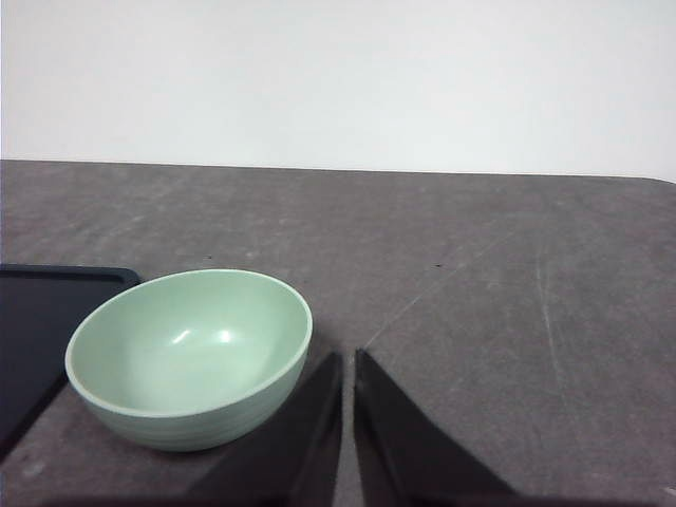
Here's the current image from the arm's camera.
Say the depth of the green bowl near 191,354. In centimeters, please. No need to be exact. -> 34 centimeters
What's the grasp width for the green bowl near 191,354 (centimeters)? No need to be exact. -> 12 centimeters
